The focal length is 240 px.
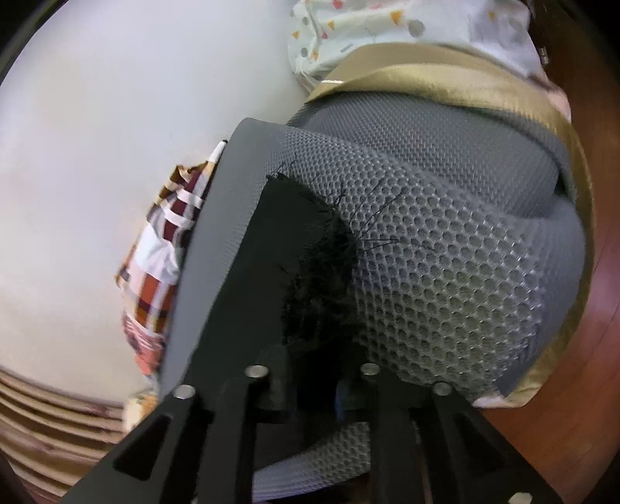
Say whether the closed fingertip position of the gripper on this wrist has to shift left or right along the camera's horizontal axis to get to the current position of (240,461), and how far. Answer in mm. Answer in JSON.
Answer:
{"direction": "left", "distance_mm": 19}

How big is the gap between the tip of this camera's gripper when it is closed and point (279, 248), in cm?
8.0

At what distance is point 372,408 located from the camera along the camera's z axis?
6.3cm

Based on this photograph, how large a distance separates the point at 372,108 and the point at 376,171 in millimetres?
171

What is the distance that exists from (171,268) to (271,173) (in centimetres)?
42.9

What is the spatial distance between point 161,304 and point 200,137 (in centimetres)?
45.9

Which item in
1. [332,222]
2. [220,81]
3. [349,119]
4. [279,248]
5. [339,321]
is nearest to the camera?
[339,321]

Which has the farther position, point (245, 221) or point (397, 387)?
point (245, 221)

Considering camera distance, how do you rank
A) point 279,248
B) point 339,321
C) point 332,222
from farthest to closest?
1. point 279,248
2. point 332,222
3. point 339,321

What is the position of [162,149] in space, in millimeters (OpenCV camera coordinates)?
(-396, -303, 492)

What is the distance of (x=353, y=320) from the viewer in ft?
0.394

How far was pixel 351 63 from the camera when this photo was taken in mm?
283

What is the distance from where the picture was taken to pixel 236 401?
63mm

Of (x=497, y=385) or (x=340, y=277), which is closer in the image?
(x=497, y=385)

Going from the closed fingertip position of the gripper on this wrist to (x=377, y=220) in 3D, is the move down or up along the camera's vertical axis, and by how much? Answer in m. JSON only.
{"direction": "up", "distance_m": 0.060}

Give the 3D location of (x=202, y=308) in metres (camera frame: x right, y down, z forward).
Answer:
(-0.175, 0.075, 0.354)

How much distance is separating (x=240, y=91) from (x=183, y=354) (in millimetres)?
663

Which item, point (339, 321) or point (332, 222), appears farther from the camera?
point (332, 222)

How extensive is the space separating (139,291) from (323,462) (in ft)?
2.061

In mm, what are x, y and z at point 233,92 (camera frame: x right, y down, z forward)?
(-203, -449, 489)

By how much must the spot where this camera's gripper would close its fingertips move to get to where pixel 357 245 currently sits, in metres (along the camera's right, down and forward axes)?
(0.026, -0.046, 0.006)

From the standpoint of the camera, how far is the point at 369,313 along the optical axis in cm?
12.0

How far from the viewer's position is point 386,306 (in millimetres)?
113

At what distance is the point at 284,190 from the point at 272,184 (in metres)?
0.027

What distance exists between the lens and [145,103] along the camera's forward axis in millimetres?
395

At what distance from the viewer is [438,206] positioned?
0.332ft

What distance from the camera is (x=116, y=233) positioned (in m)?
0.546
